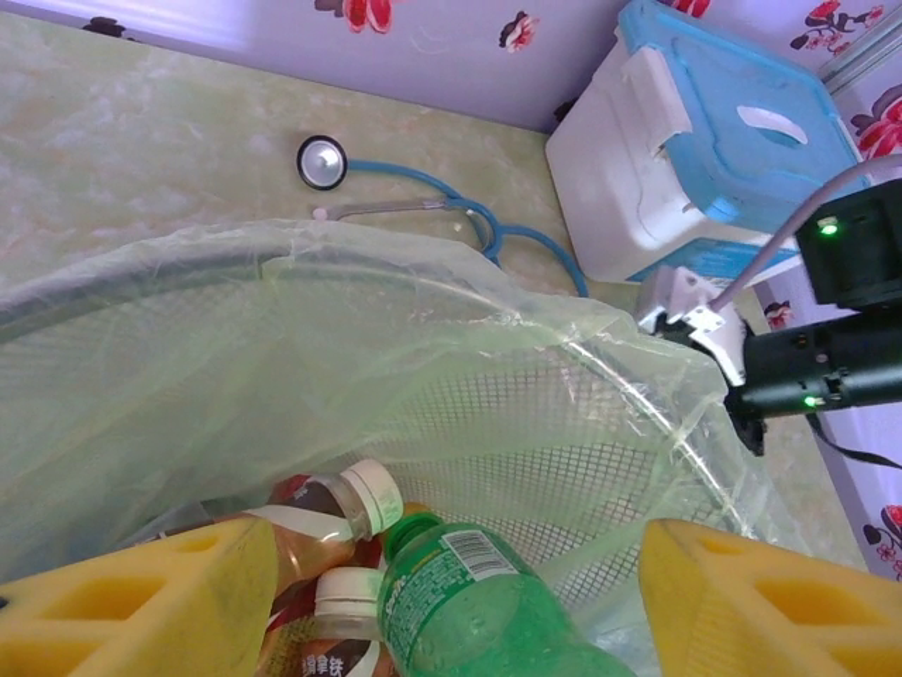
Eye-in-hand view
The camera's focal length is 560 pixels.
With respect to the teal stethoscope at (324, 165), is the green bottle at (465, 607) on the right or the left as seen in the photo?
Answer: right
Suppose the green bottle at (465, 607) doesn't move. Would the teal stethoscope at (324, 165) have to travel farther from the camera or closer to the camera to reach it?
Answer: closer
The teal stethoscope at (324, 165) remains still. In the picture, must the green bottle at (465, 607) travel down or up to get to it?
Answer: up
